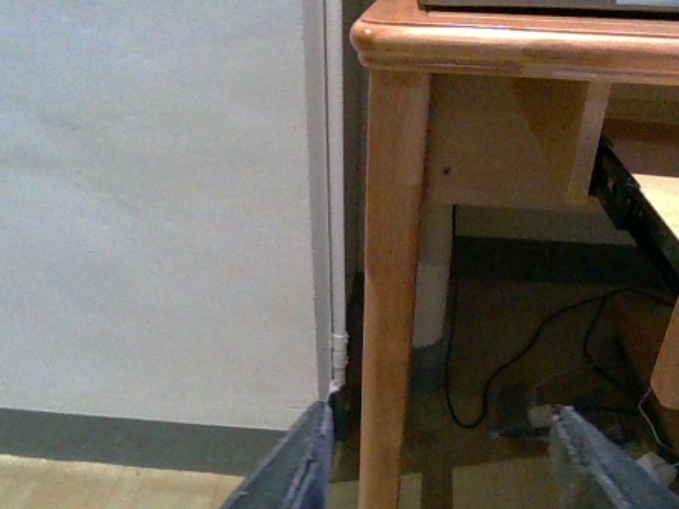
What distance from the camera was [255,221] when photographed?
770 millimetres

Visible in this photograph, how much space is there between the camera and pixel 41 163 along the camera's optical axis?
2.489ft

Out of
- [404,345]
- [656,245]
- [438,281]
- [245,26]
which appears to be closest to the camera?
[656,245]

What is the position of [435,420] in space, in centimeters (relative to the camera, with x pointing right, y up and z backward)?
(17.6, -30.4, -108.6)

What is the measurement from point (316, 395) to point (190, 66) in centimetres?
47.8

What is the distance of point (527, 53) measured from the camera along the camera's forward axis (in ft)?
1.116

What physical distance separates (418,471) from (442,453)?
6.0 centimetres

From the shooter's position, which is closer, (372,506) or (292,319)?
(372,506)

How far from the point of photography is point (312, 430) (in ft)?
0.295

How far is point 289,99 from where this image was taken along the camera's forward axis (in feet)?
2.290

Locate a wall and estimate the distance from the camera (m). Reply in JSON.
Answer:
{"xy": [99, 154], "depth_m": 0.745}

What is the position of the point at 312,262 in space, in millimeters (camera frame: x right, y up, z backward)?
(-34, -11, -791)

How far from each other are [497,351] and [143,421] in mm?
713

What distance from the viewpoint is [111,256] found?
0.812m

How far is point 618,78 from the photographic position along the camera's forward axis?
0.341m

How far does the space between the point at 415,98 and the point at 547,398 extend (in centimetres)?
91.7

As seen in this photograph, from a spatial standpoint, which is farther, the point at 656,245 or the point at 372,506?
the point at 372,506

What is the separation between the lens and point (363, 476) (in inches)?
21.49
